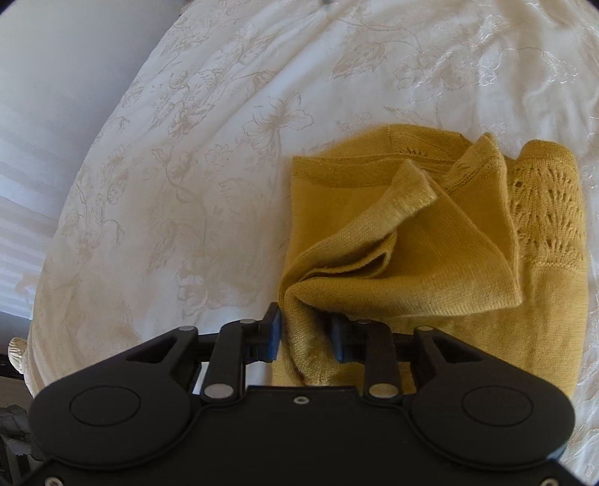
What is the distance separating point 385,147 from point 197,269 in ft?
0.624

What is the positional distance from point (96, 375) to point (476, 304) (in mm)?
125

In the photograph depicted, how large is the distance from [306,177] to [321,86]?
0.376ft

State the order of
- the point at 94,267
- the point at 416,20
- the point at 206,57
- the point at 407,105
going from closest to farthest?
the point at 407,105 → the point at 416,20 → the point at 94,267 → the point at 206,57

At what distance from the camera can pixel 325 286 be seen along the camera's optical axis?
0.114m

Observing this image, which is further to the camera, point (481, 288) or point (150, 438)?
point (481, 288)

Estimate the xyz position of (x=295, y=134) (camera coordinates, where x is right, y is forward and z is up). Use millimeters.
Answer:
(-7, 238, 100)

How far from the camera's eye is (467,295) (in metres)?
0.090

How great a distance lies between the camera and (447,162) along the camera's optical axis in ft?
0.517

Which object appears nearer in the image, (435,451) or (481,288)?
(435,451)

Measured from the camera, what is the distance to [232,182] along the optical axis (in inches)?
10.01

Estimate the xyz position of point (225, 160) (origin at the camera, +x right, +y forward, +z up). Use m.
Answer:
(-0.079, 0.267, 0.087)

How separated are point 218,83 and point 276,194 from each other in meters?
0.226

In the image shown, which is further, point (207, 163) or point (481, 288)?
point (207, 163)

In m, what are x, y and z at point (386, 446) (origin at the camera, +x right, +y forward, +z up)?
(0.015, 0.040, -0.037)

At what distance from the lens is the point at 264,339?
0.098 metres

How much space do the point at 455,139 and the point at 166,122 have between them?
1.260 ft

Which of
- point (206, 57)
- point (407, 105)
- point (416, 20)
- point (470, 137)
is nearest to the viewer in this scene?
point (470, 137)

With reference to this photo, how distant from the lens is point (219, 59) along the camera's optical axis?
34.9 cm

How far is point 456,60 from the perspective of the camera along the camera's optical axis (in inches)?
7.33

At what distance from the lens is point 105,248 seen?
0.331 m

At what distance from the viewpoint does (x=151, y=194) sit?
0.312 metres

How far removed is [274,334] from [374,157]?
12.9 cm
